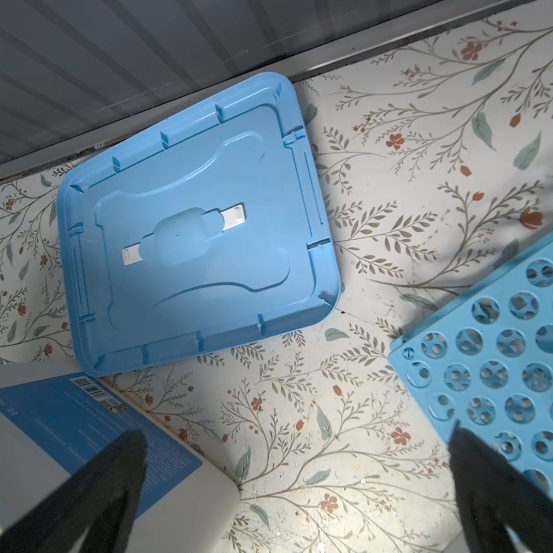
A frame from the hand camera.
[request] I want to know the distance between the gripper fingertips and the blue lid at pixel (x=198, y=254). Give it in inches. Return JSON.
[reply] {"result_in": 10.9}
